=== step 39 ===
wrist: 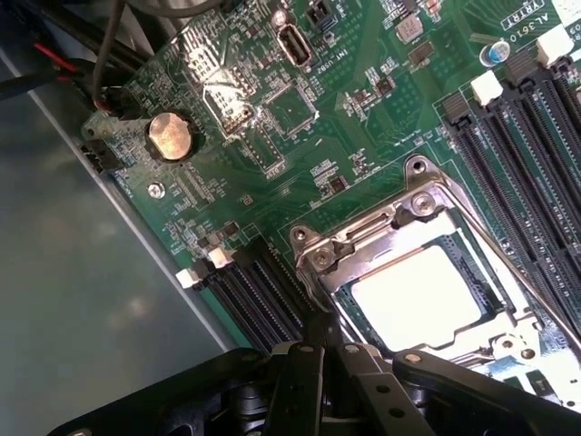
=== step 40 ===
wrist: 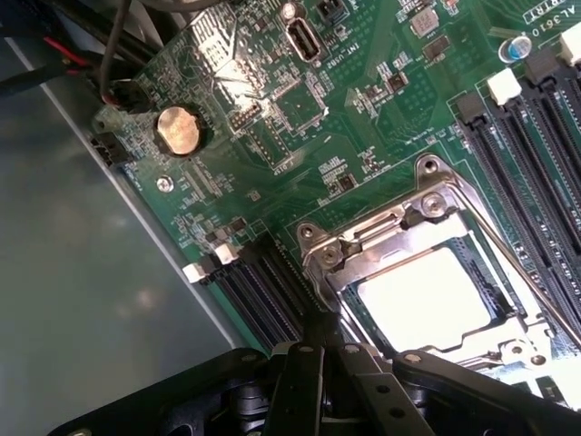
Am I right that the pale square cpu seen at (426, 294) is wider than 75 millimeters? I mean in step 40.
no
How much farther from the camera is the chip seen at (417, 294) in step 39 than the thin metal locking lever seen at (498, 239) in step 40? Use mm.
28 millimeters
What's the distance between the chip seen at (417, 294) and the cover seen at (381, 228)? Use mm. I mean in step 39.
32 millimeters
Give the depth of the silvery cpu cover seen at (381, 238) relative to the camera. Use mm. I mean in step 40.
140 millimeters
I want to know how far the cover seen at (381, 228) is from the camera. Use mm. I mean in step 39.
141 millimeters
